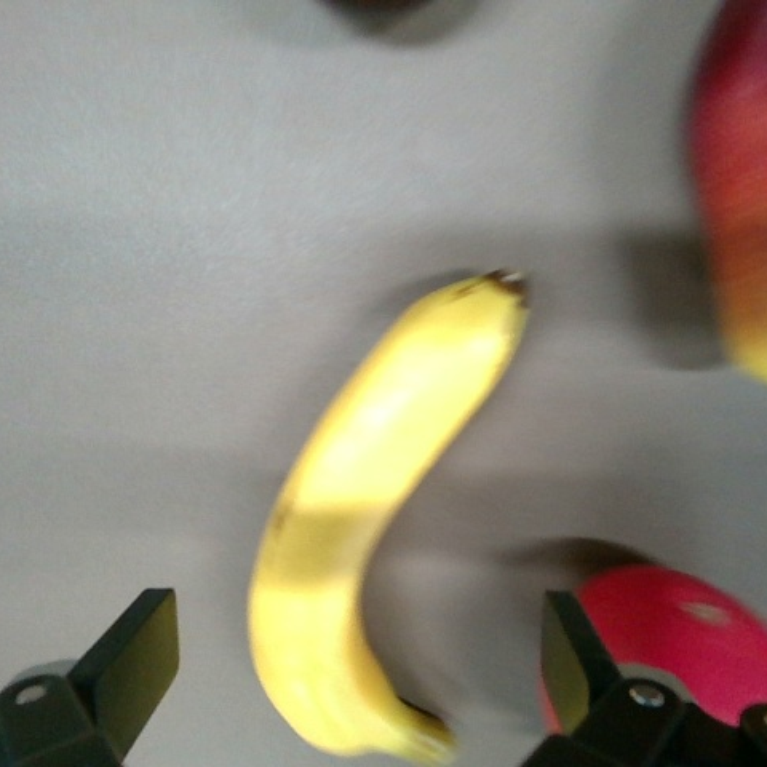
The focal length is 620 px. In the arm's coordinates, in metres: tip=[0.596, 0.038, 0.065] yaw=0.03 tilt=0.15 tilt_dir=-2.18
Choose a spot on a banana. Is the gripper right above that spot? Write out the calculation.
Banana: at (361, 528)
Where the gripper would land: (378, 550)
Offset right in the picture ≈ -0.004 m
Offset up in the picture ≈ 0.011 m
Picture right, in the arm's axes = (cos(yaw), sin(yaw)) = (cos(0.03), sin(0.03)) = (1.000, 0.030)
Picture up, in the arm's axes = (-sin(yaw), cos(yaw)) = (-0.030, 1.000)
Move = offset right × picture right + offset up × picture up = -0.004 × (1.000, 0.030) + 0.011 × (-0.030, 1.000) = (-0.004, 0.011) m
Goal = tip + move = (0.596, 0.038) + (-0.004, 0.011) = (0.592, 0.049) m
Length of the move = √((-0.004)² + 0.011²) = 0.012 m
Lined up (within 0.02 m)? 0.012 < 0.02, so yes
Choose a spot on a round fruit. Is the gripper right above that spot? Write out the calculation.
Round fruit: at (681, 639)
Where the gripper would land: (378, 550)
Offset right in the picture ≈ 0.091 m
Offset up in the picture ≈ -0.015 m
Picture right, in the arm's axes = (cos(yaw), sin(yaw)) = (cos(0.03), sin(0.03)) = (1.000, 0.030)
Picture up, in the arm's axes = (-sin(yaw), cos(yaw)) = (-0.030, 1.000)
Move = offset right × picture right + offset up × picture up = 0.091 × (1.000, 0.030) + (-0.015) × (-0.030, 1.000) = (0.091, -0.012) m
Goal = tip + move = (0.596, 0.038) + (0.091, -0.012) = (0.687, 0.026) m
Length of the move = √(0.091² + (-0.012)²) = 0.092 m
Lined up (within 0.02 m)? 0.092 ≥ 0.02, so no
